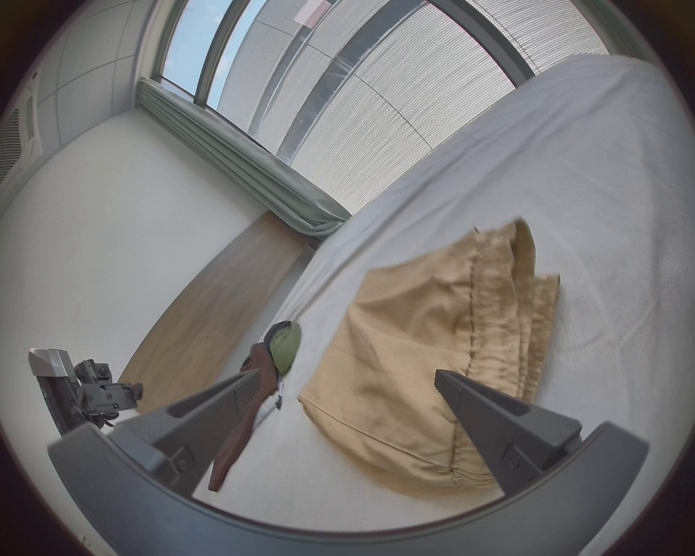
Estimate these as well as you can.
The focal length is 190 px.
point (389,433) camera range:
108 millimeters
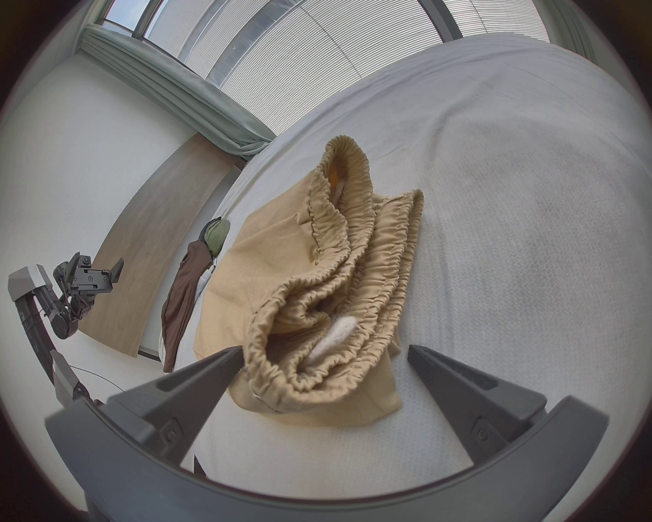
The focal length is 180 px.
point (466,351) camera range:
65 millimeters
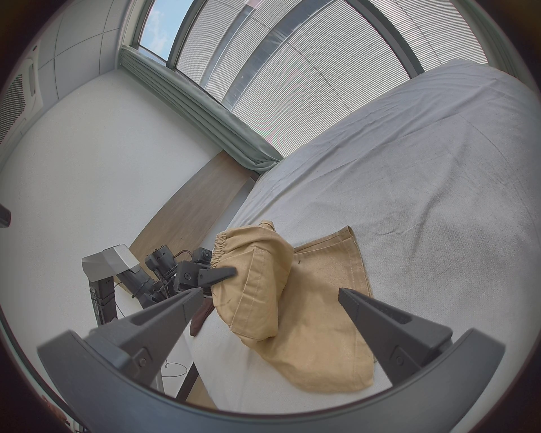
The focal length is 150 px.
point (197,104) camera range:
1044 millimeters
